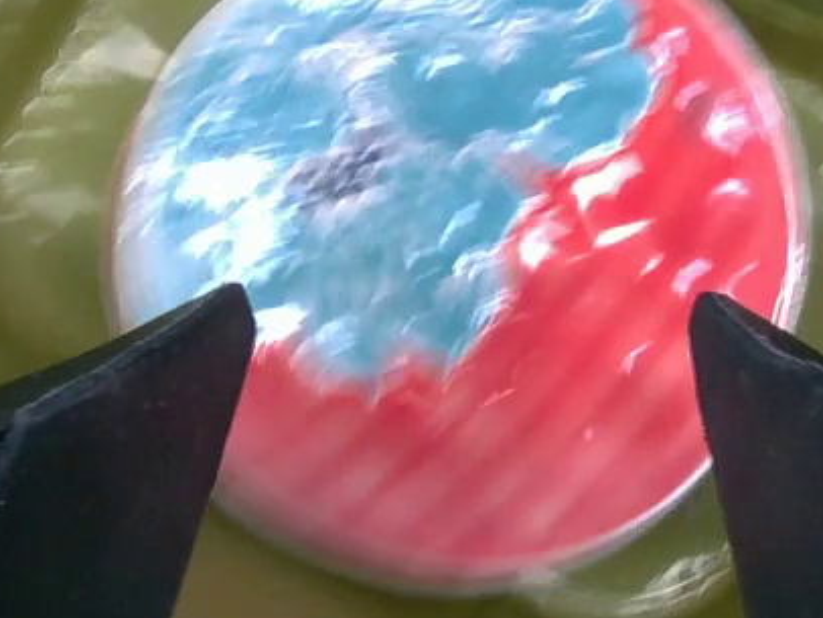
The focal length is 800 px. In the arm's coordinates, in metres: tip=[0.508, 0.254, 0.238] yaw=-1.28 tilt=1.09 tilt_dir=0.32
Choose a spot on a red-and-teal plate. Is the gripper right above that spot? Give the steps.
Red-and-teal plate: pixel (461, 252)
Spot straight below the gripper: (504, 342)
Offset right in the image ≈ -0.015 m
Offset up in the image ≈ 0.031 m
Image right, in the arm's axes = (cos(yaw), sin(yaw)) = (cos(-1.28), sin(-1.28)) = (0.287, -0.958)
Image up, in the arm's axes = (-sin(yaw), cos(yaw)) = (0.958, 0.287)
Move = offset right * image right + offset up * image up = -0.015 * (0.287, -0.958) + 0.031 * (0.958, 0.287) = (0.025, 0.023) m
New position = tip + move = (0.508, 0.254) + (0.025, 0.023) = (0.533, 0.277) m
Distance to move = sqrt(0.025^2 + 0.023^2) = 0.034 m
Lined up (within 0.02 m)? 0.034 >= 0.02, so no
